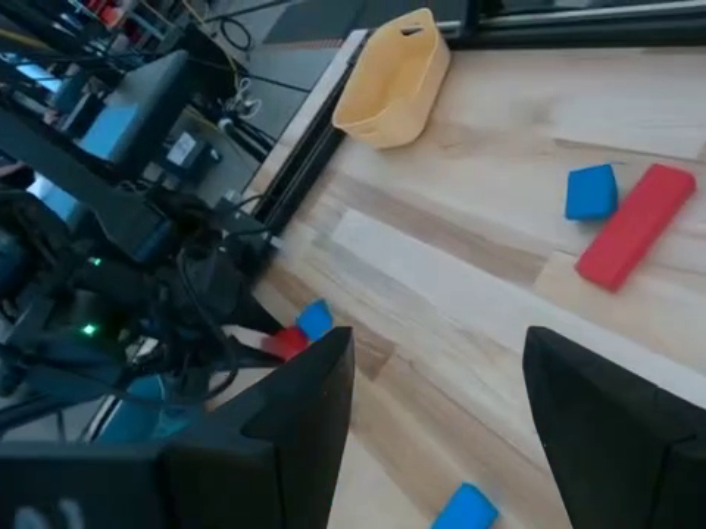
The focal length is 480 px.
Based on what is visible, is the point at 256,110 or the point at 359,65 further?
the point at 256,110

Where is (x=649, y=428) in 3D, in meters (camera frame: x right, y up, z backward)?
(0.039, -0.022, -0.059)

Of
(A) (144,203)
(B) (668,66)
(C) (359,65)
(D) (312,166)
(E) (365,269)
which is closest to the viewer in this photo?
(B) (668,66)

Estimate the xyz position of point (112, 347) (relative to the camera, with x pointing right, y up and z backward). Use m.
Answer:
(-0.182, -0.064, -0.379)

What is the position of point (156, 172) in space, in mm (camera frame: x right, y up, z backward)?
(-1450, 684, -3687)

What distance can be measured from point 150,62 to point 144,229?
0.77 meters

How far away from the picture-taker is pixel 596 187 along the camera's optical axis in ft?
1.05

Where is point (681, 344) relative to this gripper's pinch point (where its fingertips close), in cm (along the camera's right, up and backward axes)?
(17.1, -2.7, -15.1)

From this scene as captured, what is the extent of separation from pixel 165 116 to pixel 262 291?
0.52 m

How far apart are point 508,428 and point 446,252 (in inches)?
6.58

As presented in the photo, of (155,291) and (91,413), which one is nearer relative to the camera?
(155,291)

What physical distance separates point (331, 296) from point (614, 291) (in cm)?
28.8

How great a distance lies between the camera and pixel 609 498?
0.225 ft

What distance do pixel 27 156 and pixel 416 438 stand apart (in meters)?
0.46

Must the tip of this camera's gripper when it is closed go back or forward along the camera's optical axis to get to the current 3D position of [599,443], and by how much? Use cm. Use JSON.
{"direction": "back", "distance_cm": 3.7}

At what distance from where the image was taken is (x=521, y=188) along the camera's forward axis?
395mm

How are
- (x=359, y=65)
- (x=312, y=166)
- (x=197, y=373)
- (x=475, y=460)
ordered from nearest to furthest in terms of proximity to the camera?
(x=475, y=460) → (x=197, y=373) → (x=359, y=65) → (x=312, y=166)

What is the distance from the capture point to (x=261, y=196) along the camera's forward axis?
708mm

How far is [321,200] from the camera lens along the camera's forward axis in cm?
61.5

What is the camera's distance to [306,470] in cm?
6.9

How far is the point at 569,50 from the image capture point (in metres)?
0.43

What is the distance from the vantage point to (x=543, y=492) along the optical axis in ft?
0.91

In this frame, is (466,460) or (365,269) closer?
(466,460)

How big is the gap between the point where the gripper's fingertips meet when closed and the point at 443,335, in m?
0.28

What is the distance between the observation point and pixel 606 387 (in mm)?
71

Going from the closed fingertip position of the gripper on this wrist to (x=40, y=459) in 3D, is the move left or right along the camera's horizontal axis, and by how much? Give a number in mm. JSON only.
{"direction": "left", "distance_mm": 44}

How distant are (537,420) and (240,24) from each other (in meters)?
4.78
